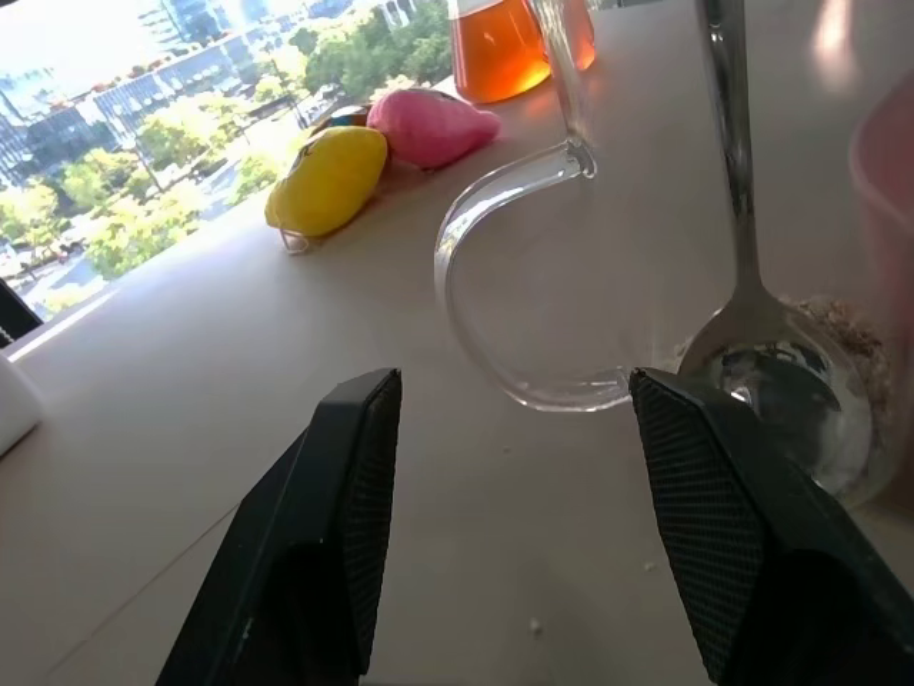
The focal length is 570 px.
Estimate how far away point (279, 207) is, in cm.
37.9
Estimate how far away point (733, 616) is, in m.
0.065
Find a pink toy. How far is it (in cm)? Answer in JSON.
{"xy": [430, 127], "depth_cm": 39.0}
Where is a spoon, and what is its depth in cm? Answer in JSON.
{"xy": [760, 349], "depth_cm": 12.5}
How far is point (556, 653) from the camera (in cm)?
11.3
